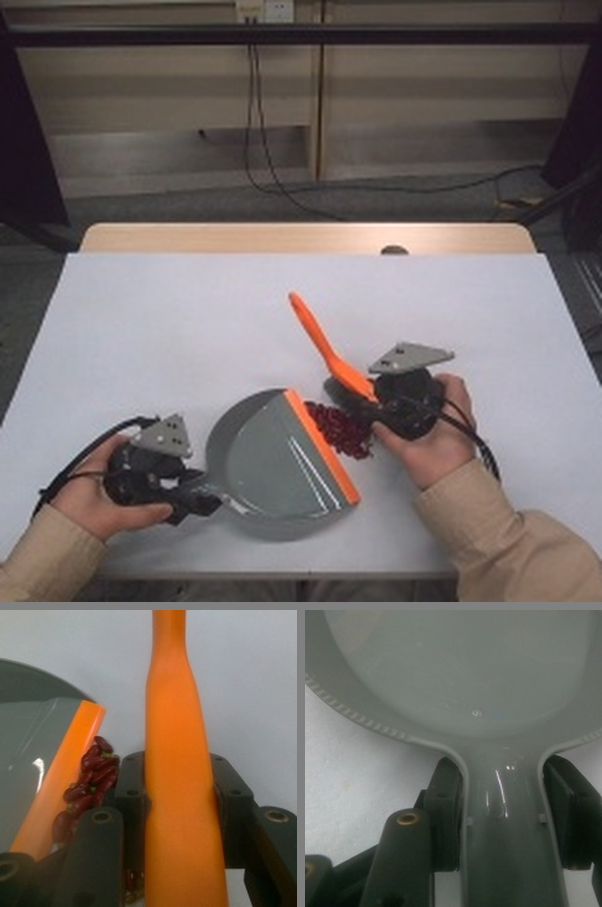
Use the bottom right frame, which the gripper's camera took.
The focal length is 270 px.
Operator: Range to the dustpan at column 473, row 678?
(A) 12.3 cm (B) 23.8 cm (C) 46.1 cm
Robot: A
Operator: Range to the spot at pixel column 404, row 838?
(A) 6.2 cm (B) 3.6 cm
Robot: A
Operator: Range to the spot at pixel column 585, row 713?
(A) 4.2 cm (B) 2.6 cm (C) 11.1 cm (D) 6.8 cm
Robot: C
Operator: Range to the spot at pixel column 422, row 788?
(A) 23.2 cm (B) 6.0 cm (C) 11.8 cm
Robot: C
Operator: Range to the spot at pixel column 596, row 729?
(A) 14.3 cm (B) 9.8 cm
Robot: B
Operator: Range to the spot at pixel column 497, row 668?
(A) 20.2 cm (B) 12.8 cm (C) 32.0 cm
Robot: B
